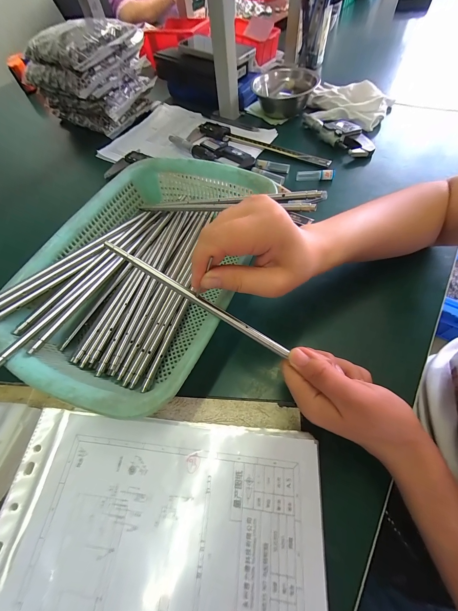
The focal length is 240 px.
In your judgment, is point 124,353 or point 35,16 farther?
point 35,16

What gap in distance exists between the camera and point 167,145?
0.47m

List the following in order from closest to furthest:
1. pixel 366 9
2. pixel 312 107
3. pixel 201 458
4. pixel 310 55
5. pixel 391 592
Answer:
pixel 201 458
pixel 391 592
pixel 312 107
pixel 310 55
pixel 366 9

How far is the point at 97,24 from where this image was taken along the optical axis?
0.43m

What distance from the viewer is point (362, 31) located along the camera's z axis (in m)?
0.91

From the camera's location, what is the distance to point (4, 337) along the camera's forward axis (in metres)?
0.22

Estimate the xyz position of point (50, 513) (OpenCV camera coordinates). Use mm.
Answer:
(-135, 158, 186)

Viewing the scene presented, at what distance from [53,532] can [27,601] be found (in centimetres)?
3.6

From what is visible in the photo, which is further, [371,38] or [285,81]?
[371,38]

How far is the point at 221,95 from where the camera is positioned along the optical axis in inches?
18.73

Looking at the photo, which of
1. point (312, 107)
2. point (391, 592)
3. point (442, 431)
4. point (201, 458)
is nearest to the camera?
point (201, 458)

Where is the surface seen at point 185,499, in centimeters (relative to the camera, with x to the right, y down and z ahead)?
(-3.2, 14.5, 18.3)

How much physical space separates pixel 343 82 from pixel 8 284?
1.41 metres

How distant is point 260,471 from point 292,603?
6.9 centimetres

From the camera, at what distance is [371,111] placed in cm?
43.8

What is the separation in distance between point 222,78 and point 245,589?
2.198ft

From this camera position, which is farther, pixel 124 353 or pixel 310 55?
pixel 310 55

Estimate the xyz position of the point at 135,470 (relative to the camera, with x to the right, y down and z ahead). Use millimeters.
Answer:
(-75, 133, 197)

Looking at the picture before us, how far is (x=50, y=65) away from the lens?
0.46 metres

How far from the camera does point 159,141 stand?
487 mm

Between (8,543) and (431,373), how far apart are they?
42.0 centimetres

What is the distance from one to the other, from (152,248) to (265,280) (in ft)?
0.66

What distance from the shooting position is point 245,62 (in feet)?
1.55
